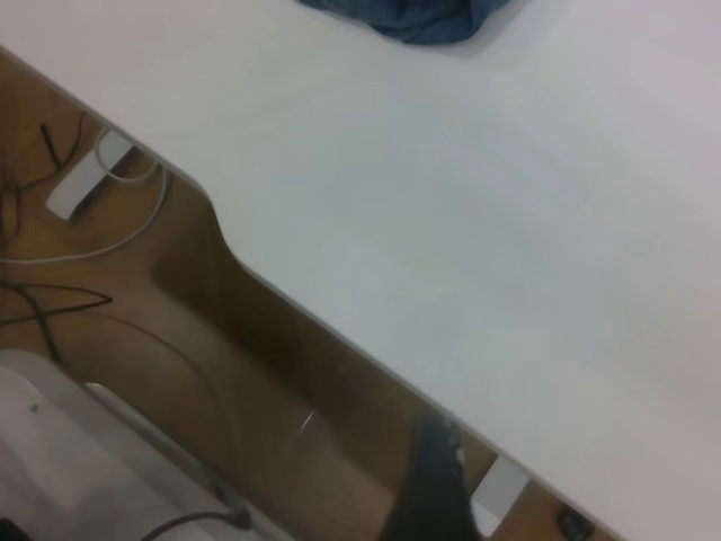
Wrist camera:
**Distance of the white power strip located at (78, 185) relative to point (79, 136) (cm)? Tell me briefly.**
About 12.1 cm, straight-line.

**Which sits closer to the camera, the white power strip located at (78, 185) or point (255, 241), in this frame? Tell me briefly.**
Point (255, 241) is nearer the lens.

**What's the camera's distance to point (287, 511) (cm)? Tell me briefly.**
Depth: 120.2 cm.

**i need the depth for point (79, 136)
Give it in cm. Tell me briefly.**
Close to 148.1 cm.

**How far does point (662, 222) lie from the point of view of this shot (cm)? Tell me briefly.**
38.5 cm, roughly.

